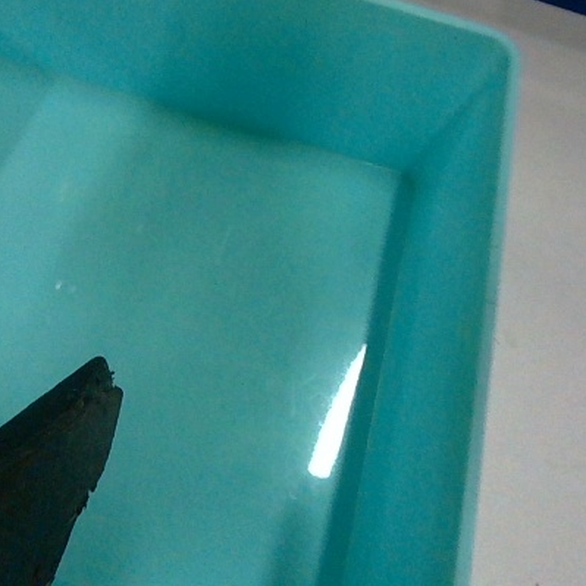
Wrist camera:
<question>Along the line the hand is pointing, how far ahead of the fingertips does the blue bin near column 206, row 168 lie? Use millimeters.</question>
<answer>200 mm</answer>
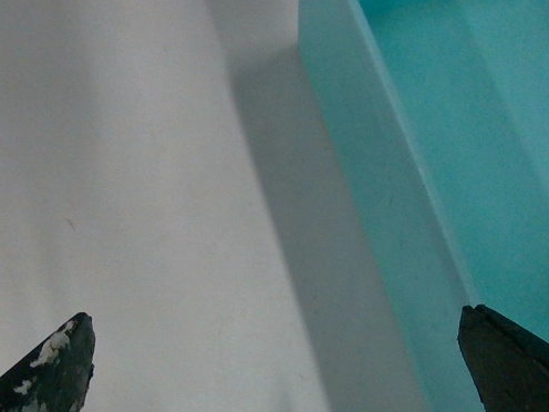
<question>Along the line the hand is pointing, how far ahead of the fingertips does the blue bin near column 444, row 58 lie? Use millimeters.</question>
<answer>188 mm</answer>
